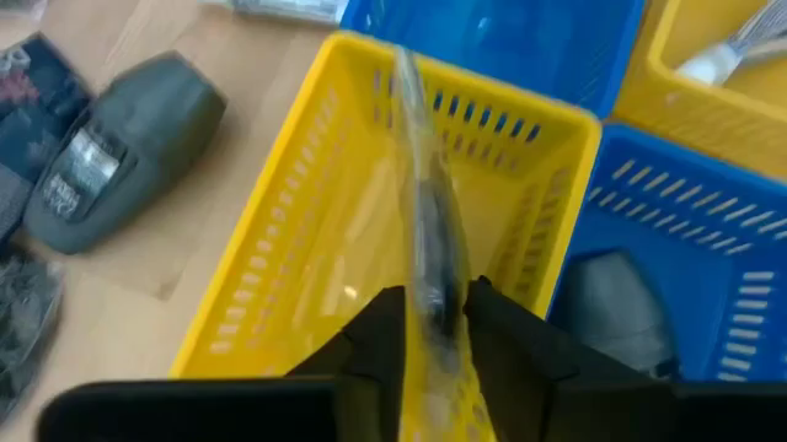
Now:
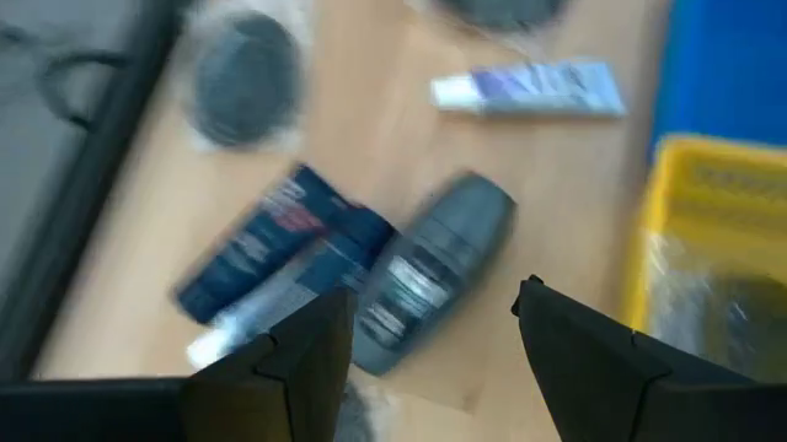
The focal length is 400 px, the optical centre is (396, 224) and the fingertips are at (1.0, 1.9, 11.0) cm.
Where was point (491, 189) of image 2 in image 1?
[192, 77]
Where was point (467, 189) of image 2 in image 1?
[164, 73]
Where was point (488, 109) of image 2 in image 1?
[242, 5]
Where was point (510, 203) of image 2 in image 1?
[215, 94]
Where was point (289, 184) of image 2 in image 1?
[18, 50]
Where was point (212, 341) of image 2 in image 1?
out of view
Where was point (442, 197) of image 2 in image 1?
[131, 75]
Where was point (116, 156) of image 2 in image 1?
out of view
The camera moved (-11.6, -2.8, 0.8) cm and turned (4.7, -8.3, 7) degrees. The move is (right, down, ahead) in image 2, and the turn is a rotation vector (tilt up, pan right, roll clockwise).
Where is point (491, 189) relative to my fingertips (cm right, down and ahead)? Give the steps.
In image 1: (192, 77)
Lens distortion: small
With the camera's turn undone = (192, 77) rotated by (-4.7, 8.3, -7) degrees = (251, 141)
Parallax in x = 251 - 491 = -240 px
Pixels from centre = 251 - 396 = -145 px
Depth = (focal length · move right - pixels from centre · move ahead) / parallax = (400 · (-11.6) - (-145) · 0.8) / (-240) = (-4640 - (-116)) / (-240) = -4524 / (-240) = 18.9 cm
Right of the camera = (x - centre x) · depth / focal length = (491 - 396) · 18.9 / 400 = 4.5 cm
Down from the camera = (y - centre y) · depth / focal length = (189 - 224) · 18.9 / 400 = -1.7 cm
From the fingertips = (right, down, depth) - fingertips = (4.5, -1.7, 18.9) - (1.0, 1.9, 11.0) = (3.5, -3.6, 7.9) cm
If I closed now, would that point be between the fingertips? no
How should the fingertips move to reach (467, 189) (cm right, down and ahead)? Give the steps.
In image 1: (164, 73)
Lens distortion: small
With the camera's turn undone = (164, 73) rotated by (-4.7, 8.3, -7) degrees = (227, 142)
Parallax in x = 227 - 467 = -240 px
Pixels from centre = 227 - 396 = -169 px
Depth = (focal length · move right - pixels from centre · move ahead) / parallax = (400 · (-11.6) - (-169) · 0.8) / (-240) = (-4640 - (-135.2)) / (-240) = -4504.8 / (-240) = 18.8 cm
Right of the camera = (x - centre x) · depth / focal length = (467 - 396) · 18.8 / 400 = 3.3 cm
Down from the camera = (y - centre y) · depth / focal length = (189 - 224) · 18.8 / 400 = -1.6 cm
From the fingertips = (right, down, depth) - fingertips = (3.3, -1.6, 18.8) - (1.0, 1.9, 11.0) = (2.3, -3.5, 7.8) cm
If I closed now, would that point be between the fingertips? no
